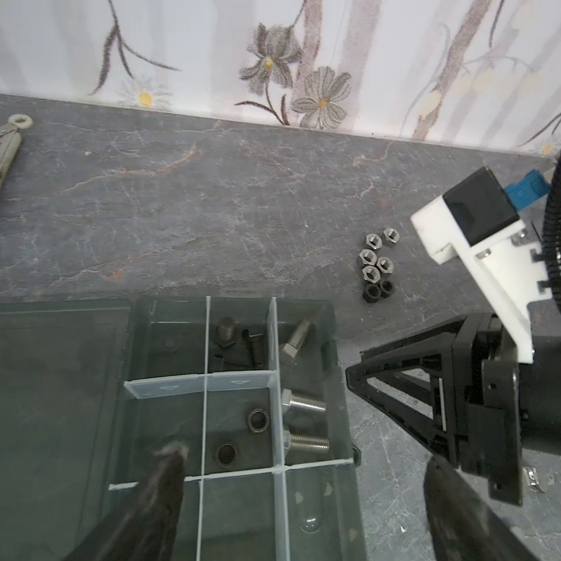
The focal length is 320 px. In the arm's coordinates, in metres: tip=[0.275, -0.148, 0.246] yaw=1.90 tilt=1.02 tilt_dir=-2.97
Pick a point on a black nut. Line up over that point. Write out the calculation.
Black nut: at (372, 289)
Spot straight below the gripper: (236, 483)
Error right in the picture ≈ 0.156 m
Error up in the picture ≈ 0.204 m
Picture right, in the arm's axes = (cos(yaw), sin(yaw)) = (cos(1.90), sin(1.90)) = (-0.323, 0.946)
Picture up, in the arm's axes = (-sin(yaw), cos(yaw)) = (-0.946, -0.323)
Move = error right × picture right + error up × picture up = 0.156 × (-0.323, 0.946) + 0.204 × (-0.946, -0.323) = (-0.243, 0.082) m
New position = tip + move = (0.275, -0.148) + (-0.243, 0.082) = (0.032, -0.066) m
Length of the move = √((-0.243)² + 0.082²) = 0.256 m
Lined up before moving (within 0.02 m)? 0.256 ≥ 0.02, so no
